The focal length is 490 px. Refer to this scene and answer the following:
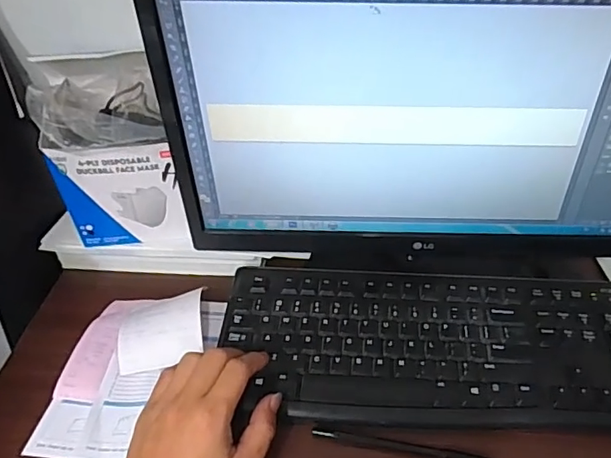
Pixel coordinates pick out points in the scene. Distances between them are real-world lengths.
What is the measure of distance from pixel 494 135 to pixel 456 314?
173 mm

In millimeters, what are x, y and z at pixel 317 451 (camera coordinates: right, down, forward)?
(11, 183, 405)

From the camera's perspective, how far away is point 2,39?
0.487 meters

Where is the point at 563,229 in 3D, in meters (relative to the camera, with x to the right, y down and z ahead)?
(0.239, 0.001, 0.433)

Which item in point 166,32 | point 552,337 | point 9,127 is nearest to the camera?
point 166,32

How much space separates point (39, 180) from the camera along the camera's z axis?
1.806 feet

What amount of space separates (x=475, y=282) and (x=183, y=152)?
11.98 inches

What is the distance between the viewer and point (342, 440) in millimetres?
410

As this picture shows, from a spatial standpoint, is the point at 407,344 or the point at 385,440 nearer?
the point at 385,440

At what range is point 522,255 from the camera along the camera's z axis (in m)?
0.545

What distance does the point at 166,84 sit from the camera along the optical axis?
383 mm

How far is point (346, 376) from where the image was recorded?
17.18 inches

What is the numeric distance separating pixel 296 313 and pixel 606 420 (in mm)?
285

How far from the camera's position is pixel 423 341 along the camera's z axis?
44.8cm

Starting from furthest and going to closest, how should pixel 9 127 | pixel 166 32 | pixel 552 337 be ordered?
pixel 9 127 > pixel 552 337 > pixel 166 32

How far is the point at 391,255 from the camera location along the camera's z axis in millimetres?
554

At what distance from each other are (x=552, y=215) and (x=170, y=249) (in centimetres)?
38.6

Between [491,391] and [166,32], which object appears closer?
[166,32]

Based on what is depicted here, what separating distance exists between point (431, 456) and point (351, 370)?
96 mm

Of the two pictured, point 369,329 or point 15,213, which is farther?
point 15,213

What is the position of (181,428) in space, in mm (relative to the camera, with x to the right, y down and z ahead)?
(-86, 141, 358)

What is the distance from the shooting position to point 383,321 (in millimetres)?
465

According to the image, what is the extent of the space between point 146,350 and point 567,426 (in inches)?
14.74
